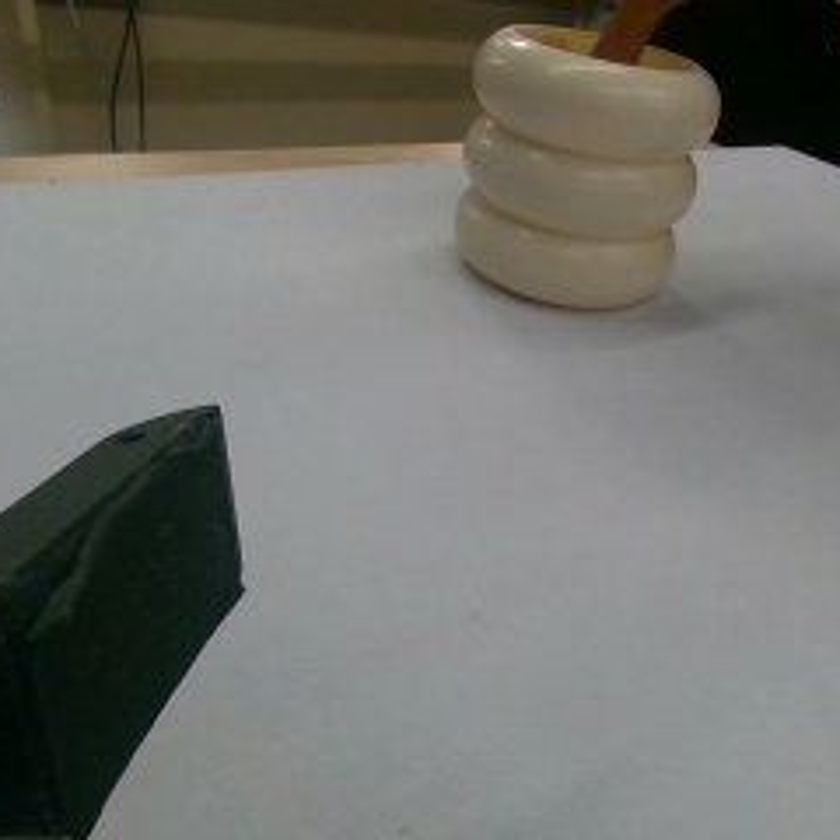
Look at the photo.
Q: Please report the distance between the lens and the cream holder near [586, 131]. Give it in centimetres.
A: 28.8
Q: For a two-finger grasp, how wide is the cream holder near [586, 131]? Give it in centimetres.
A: 9.6
